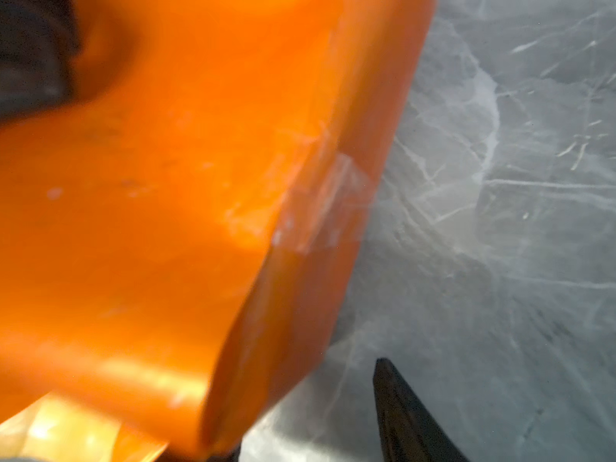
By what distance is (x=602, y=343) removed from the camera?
0.101 meters

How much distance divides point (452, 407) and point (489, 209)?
8.0cm

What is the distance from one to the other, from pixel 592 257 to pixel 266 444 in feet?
0.515

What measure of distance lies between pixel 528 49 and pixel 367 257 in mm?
121

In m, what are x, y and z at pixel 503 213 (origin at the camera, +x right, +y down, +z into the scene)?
(0.086, -0.007, 0.113)

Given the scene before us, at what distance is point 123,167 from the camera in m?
0.051

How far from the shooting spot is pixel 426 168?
0.122m

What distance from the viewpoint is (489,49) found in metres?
0.124

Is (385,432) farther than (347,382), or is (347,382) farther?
(347,382)

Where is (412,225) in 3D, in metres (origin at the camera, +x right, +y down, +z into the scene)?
(0.048, -0.003, 0.119)

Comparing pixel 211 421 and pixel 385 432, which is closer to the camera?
pixel 211 421

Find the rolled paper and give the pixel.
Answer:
(149, 200)

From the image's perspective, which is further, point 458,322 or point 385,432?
point 458,322

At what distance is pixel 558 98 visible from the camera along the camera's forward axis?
0.381ft

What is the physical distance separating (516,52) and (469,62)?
0.022 metres

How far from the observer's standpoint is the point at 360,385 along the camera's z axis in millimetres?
113

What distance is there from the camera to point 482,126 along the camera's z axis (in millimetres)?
120

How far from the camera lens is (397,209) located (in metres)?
0.121
